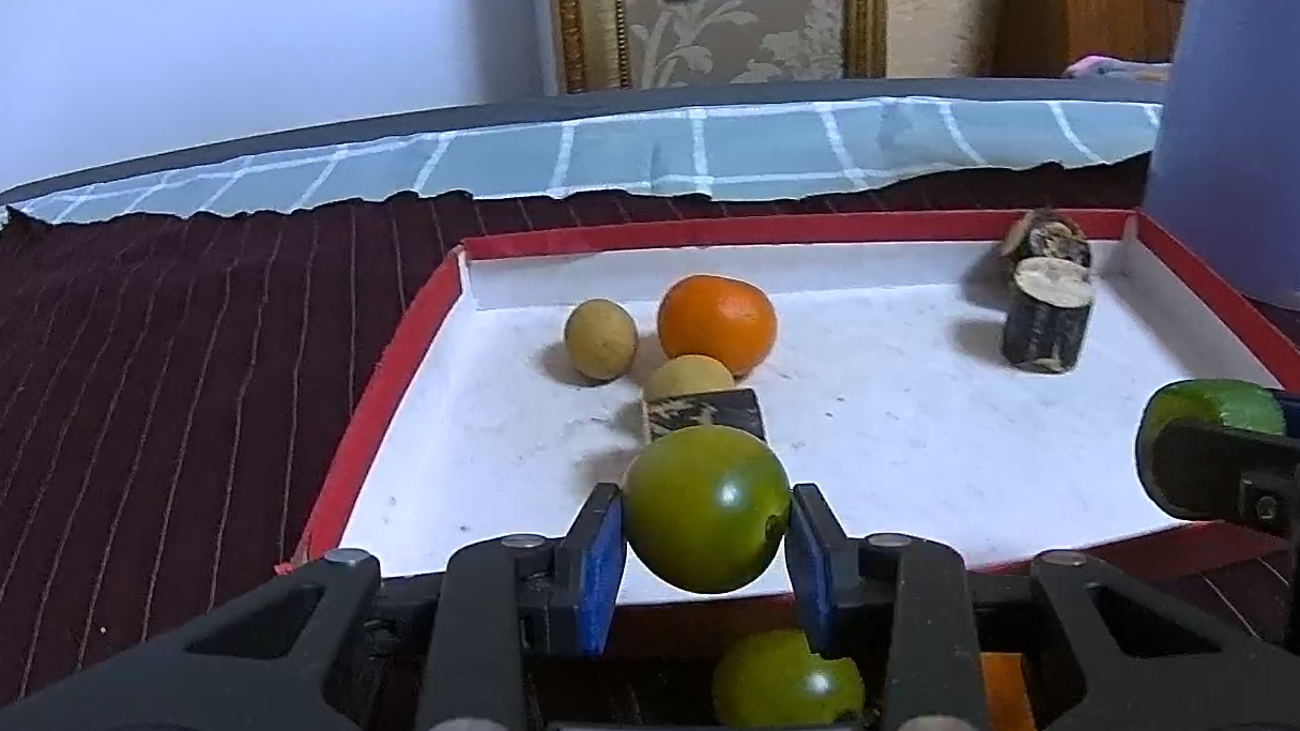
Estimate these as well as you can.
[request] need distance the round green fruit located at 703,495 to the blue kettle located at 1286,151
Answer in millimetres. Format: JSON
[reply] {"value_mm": 342}
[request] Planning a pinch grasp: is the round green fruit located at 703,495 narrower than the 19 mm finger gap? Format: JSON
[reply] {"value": false}
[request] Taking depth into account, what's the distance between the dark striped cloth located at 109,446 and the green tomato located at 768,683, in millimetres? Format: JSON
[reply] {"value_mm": 288}
